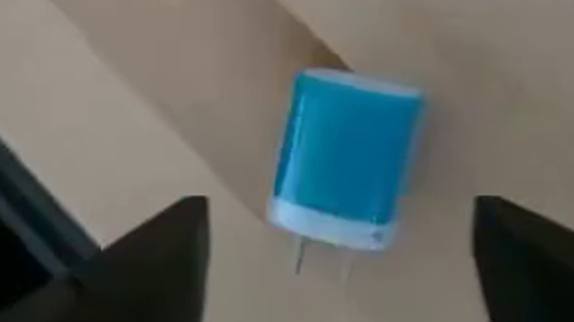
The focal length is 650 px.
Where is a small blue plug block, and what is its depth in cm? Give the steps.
Location: (345, 157)
Opposite edges: (329, 243), (362, 76)
Apparent size = √((362 - 329)² + (243 - 76)²) = 170 px
True size ≈ 3.7 cm
Distance = focal length · true size / apparent size = 650 · 3.7 / 170 = 14.1 cm
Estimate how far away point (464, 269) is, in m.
0.160
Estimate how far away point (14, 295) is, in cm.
20.0
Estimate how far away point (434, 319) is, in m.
0.164
